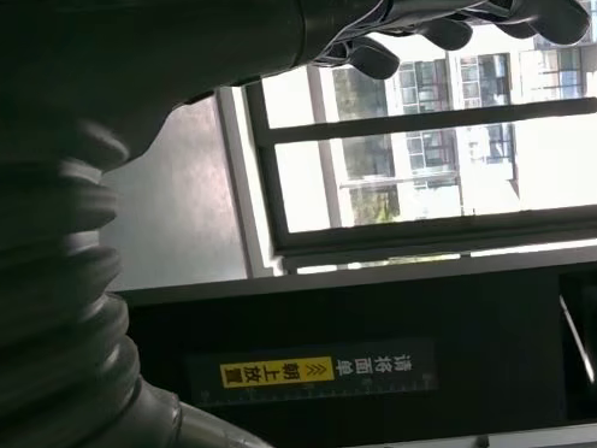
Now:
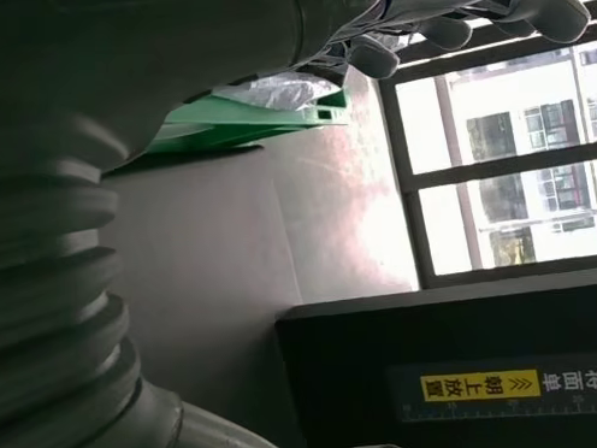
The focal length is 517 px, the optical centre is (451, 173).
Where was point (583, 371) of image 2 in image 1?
[372, 357]
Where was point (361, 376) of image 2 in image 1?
[161, 363]
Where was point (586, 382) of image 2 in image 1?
[375, 367]
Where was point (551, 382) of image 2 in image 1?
[344, 367]
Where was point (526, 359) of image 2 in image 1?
[323, 347]
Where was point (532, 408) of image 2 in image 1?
[326, 391]
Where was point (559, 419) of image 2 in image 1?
[350, 399]
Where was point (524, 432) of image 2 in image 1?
[318, 411]
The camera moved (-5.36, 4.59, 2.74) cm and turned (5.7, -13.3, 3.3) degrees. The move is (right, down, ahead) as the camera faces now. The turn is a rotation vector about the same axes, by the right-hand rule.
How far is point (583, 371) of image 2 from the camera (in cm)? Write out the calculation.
In image 1: (372, 357)
Lens distortion: small
With the camera's turn undone = (372, 357) rotated by (-5.7, 13.3, -3.3) degrees = (505, 417)
Shift in x = 505 - 583 = -78 px
Pixels from centre = 505 - 451 = 54 px
Depth = (focal length * move right - pixels from centre * move ahead) / shift = (517 * (-5.36) - 54 * 2.74) / (-78) = (-2771.12 - 147.96) / (-78) = -2919.08 / (-78) = 37.4 cm
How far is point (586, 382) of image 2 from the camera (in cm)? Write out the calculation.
In image 1: (375, 367)
Lens distortion: small
With the camera's turn undone = (375, 367) rotated by (-5.7, 13.3, -3.3) degrees = (508, 428)
Shift in x = 508 - 586 = -78 px
Pixels from centre = 508 - 451 = 57 px
Depth = (focal length * move right - pixels from centre * move ahead) / shift = (517 * (-5.36) - 57 * 2.74) / (-78) = (-2771.12 - 156.18) / (-78) = -2927.3 / (-78) = 37.5 cm
